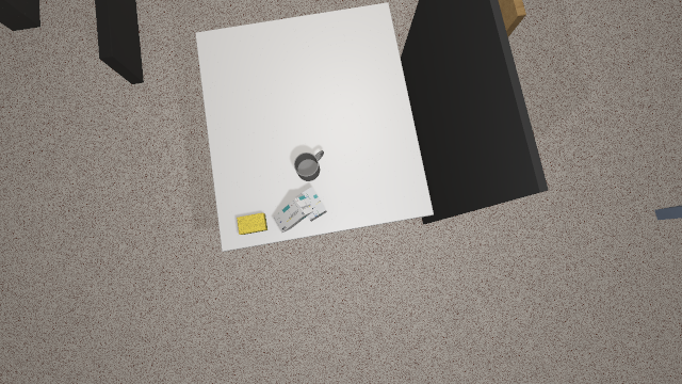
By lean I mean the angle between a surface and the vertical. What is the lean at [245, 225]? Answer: 90°
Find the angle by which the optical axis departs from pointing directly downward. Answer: 9°
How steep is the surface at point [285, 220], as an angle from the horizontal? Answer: 42°
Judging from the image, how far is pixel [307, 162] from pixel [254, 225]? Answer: 28.2cm
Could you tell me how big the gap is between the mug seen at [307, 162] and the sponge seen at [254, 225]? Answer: 17.2cm
